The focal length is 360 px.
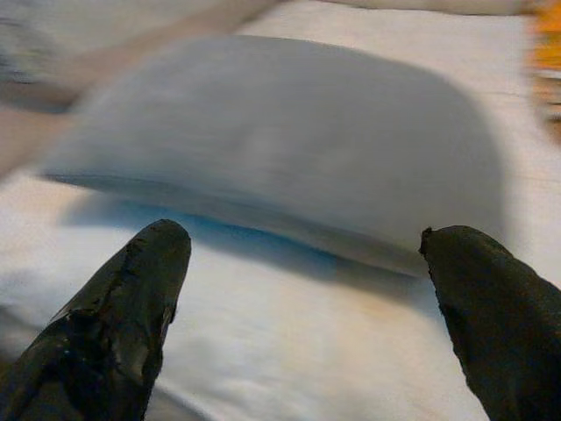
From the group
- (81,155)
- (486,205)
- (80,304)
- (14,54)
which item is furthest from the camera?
(14,54)

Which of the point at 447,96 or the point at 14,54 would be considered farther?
the point at 14,54

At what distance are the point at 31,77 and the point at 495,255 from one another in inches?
20.87

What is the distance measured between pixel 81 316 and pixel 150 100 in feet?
0.96

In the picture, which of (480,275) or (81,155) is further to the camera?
(81,155)

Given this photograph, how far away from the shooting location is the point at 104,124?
0.31 meters

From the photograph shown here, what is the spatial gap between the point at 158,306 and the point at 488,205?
255mm

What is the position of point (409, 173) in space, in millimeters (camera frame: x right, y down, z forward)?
(97, -27, 265)

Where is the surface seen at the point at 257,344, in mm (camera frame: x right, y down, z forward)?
(-20, 114, 300)

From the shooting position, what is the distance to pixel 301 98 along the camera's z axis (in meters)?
0.30

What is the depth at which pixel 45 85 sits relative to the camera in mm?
445

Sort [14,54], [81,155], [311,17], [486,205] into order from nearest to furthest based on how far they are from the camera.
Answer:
1. [486,205]
2. [81,155]
3. [14,54]
4. [311,17]

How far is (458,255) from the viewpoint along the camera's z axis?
8.6cm

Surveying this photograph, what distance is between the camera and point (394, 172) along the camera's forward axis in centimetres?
26.5

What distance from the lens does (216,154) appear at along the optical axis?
0.922 ft

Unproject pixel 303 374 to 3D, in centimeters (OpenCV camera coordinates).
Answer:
(1.8, 13.3, 28.6)

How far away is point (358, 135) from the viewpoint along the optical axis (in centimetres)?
28.1

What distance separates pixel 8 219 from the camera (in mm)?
373

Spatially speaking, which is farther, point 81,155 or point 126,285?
point 81,155

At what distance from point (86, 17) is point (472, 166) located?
51.5cm

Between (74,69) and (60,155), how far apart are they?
8.83 inches

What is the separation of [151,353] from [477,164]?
0.28 metres

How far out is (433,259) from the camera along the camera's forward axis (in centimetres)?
9.8
